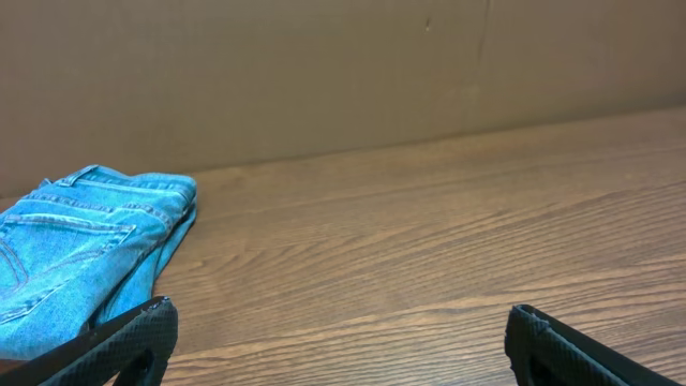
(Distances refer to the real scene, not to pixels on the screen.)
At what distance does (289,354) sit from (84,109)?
0.499 metres

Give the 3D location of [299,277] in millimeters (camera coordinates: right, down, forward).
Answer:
(-46, 86, 359)

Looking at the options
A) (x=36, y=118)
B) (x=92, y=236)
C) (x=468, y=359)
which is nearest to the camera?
(x=468, y=359)

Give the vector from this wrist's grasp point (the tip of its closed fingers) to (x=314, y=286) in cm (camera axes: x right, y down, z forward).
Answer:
(-2.8, 5.8, 25.0)

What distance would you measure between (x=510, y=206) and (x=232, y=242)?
1.152 feet

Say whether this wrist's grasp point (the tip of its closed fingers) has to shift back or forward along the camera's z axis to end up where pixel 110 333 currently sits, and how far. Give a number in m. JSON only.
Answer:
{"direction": "back", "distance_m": 0.024}

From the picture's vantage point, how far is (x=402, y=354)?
10.78 inches

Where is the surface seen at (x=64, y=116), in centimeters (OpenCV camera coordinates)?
(-42.4, -11.8, 52.4)

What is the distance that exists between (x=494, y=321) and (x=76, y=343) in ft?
0.987

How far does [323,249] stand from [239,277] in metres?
0.094

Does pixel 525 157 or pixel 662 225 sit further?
pixel 525 157

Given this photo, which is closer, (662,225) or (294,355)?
(294,355)

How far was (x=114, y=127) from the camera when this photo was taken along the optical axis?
54.5 centimetres

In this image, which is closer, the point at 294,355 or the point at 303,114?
the point at 294,355

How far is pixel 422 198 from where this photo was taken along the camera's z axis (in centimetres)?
47.4

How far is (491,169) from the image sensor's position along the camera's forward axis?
536mm

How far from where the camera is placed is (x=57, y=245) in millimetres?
344

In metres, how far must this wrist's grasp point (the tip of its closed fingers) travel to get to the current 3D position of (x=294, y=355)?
0.211

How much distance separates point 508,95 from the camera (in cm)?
64.1

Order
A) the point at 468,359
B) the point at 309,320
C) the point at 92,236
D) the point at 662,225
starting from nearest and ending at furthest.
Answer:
the point at 468,359
the point at 309,320
the point at 92,236
the point at 662,225

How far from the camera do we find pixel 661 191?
0.452 metres

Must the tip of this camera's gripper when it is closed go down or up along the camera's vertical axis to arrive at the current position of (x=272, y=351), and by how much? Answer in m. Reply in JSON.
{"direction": "down", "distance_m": 0.095}

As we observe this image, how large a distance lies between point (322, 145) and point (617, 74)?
0.587 m

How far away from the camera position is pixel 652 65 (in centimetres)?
67.0

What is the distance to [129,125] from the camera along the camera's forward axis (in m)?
0.548

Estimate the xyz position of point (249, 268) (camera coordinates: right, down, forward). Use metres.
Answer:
(-0.102, 0.080, 0.374)

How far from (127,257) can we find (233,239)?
116 mm
